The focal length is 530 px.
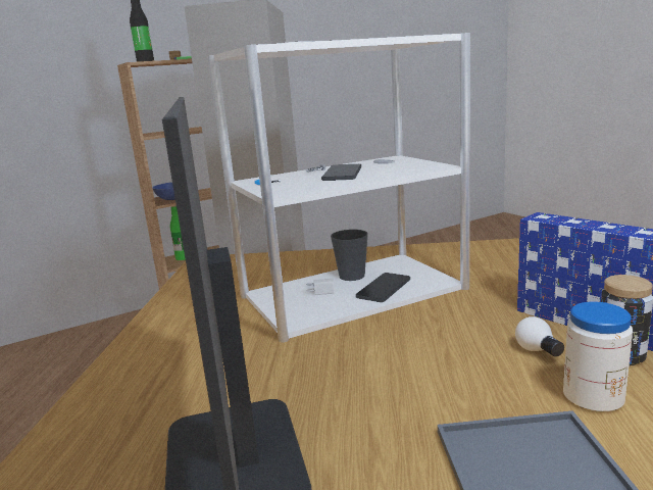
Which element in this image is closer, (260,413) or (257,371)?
(260,413)

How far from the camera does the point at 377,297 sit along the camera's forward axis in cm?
110.7

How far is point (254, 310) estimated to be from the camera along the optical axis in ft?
3.742

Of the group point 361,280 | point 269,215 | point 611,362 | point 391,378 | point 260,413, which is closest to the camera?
point 611,362

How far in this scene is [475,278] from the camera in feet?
3.993

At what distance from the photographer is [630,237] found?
84.6 centimetres

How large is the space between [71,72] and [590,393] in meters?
2.617

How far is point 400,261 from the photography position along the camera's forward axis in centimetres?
132.4

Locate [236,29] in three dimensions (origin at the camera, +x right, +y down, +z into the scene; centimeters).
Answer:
(-26.1, -62.3, 154.4)

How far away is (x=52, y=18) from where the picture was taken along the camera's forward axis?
8.078 ft

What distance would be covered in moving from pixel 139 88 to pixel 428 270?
6.780 feet

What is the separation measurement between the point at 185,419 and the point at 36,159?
2.240m

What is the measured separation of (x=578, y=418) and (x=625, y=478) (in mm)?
111

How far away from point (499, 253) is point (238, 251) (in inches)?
25.96

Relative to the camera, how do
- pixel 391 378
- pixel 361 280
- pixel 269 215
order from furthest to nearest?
pixel 361 280 > pixel 269 215 > pixel 391 378

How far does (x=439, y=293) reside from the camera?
1.139m

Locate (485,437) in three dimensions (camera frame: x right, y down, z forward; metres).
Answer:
(0.206, 0.250, 0.695)

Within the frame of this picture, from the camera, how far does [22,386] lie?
2.275m

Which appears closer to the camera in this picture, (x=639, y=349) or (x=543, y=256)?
(x=639, y=349)

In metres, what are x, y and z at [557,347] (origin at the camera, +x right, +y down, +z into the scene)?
(0.362, 0.161, 0.837)

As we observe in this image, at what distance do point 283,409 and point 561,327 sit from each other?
532 millimetres

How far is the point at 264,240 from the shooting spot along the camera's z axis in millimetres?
1737

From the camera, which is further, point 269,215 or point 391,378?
point 269,215
